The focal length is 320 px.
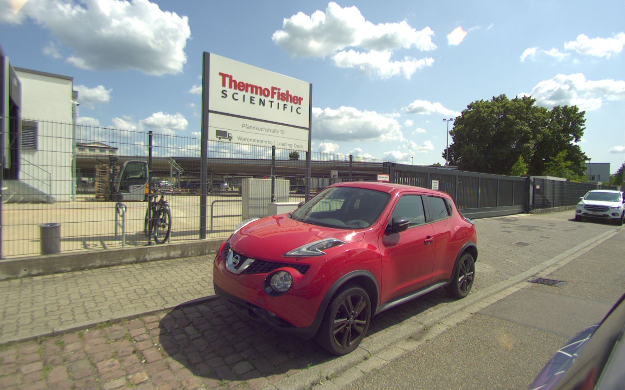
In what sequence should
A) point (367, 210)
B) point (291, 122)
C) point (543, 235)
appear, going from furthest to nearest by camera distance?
point (543, 235) → point (291, 122) → point (367, 210)

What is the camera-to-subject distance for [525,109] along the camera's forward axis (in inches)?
1567

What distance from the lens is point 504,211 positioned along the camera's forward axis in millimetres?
16698

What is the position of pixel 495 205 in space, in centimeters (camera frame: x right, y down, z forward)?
(948, 68, 1635)

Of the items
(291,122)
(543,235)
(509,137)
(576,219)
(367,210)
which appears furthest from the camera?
(509,137)

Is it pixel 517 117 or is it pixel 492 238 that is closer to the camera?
pixel 492 238

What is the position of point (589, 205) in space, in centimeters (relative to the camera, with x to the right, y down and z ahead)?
(1409, 67, 1617)

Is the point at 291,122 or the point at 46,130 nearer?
the point at 291,122

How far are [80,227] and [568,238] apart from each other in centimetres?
1400

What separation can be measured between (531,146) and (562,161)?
356cm

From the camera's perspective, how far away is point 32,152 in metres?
14.0

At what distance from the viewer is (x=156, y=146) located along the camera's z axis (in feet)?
18.0

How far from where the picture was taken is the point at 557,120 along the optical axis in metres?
39.2

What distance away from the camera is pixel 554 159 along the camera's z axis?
40.1 m

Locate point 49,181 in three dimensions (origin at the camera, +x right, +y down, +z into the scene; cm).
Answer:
(-1146, -43, 1430)

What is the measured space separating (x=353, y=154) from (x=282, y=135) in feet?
6.57

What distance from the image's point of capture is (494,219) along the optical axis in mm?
14353

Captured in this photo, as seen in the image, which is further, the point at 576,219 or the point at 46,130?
the point at 576,219

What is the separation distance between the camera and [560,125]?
135 ft

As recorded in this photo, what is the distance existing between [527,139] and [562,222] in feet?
101

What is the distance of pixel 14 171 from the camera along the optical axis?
492 inches

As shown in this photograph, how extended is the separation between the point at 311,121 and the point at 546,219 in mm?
13558

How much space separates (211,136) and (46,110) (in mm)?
11716
